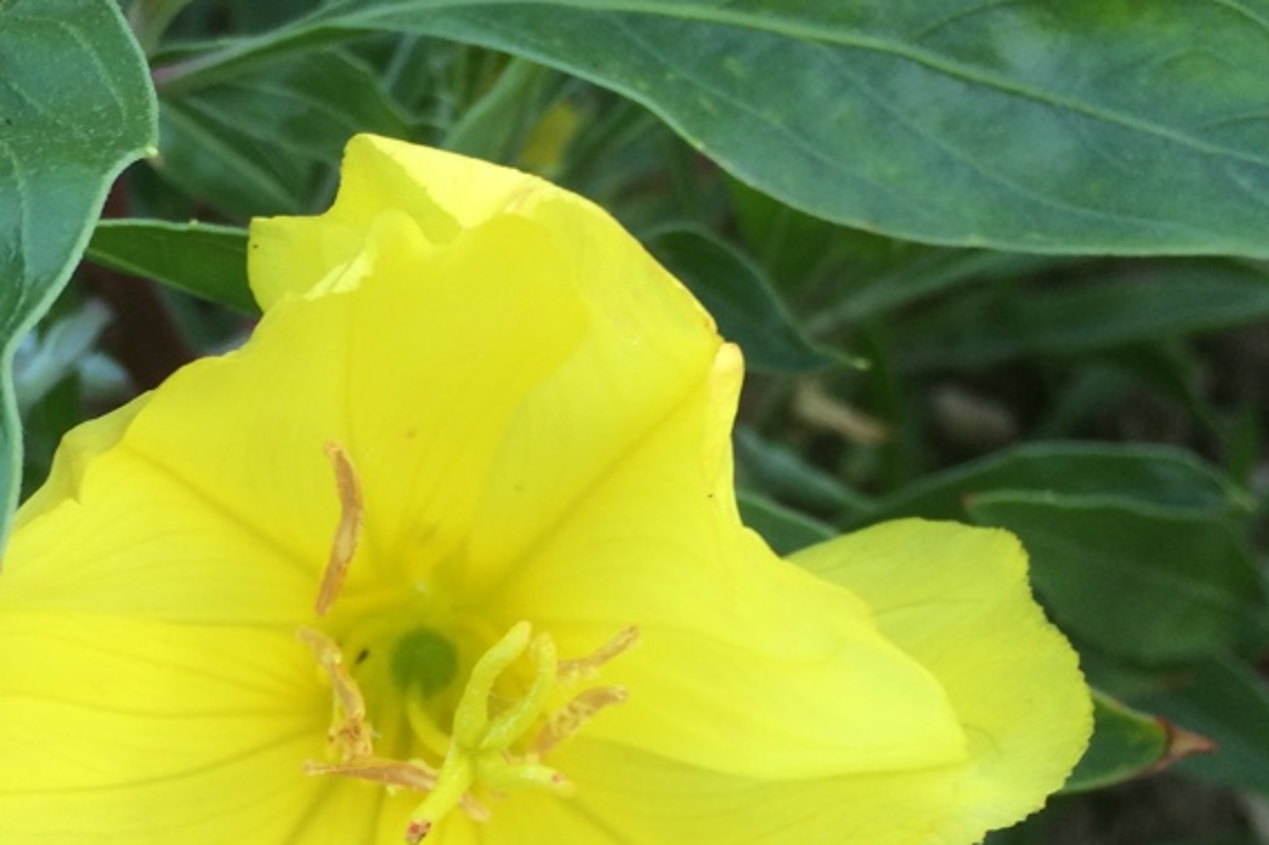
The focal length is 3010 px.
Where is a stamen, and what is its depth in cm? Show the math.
Position in the image: (344, 527)
Opposite edges: (320, 618), (340, 444)
Size in the image = √((340 − 320)² + (618 − 444)²) = 175 px
Physical size ≈ 1.3 cm
Distance from the camera = focal length × physical size / size in the image = 3010 × 1.3 / 175 = 22.4 cm
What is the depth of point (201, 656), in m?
0.230
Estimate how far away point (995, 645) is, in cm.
22.5
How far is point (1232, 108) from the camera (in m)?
0.217
